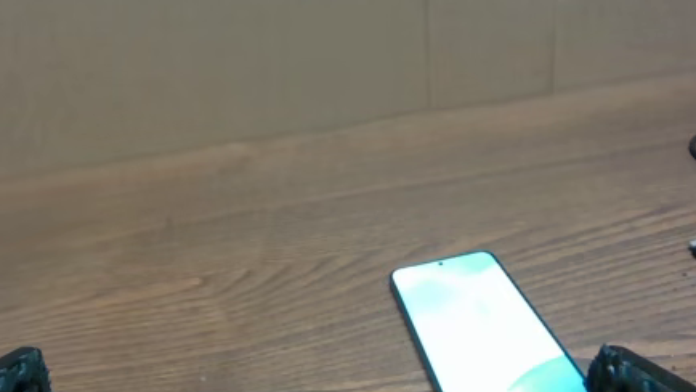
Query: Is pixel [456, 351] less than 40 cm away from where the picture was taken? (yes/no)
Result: yes
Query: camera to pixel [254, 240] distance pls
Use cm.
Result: 43.7 cm or so.
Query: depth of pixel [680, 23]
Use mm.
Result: The depth is 629 mm.
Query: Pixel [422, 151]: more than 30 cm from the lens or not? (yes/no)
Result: yes
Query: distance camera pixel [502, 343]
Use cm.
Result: I'd estimate 30.7 cm.
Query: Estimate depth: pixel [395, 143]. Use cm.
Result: 56.6 cm from the camera.
